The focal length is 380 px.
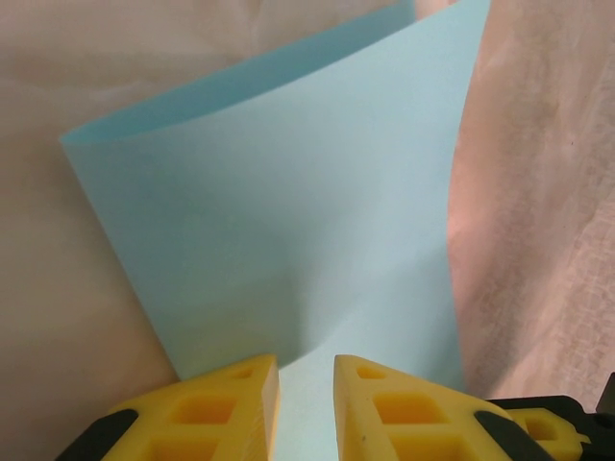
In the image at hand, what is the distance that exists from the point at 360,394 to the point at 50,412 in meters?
0.054

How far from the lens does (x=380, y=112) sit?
10.0 centimetres

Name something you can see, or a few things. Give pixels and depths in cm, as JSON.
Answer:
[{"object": "sheet", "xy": [288, 222], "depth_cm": 8.9}]

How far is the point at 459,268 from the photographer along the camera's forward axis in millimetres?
146

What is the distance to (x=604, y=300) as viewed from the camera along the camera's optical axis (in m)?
0.337

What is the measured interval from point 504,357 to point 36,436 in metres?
0.210

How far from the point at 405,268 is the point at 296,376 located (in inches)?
1.97

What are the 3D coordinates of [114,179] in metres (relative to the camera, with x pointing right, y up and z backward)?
(-0.031, 0.009, -0.062)

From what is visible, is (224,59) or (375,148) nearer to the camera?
(224,59)

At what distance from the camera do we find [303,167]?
0.088m

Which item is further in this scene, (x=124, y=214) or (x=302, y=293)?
(x=302, y=293)

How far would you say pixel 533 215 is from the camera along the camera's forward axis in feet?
0.598

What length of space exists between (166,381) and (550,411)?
0.446 ft

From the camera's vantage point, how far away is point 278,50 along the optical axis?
76mm

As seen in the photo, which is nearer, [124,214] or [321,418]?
[124,214]

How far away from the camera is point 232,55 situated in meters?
0.070

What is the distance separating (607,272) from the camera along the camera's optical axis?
1.040 ft

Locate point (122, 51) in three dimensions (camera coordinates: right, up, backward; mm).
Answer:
(-28, 29, -58)
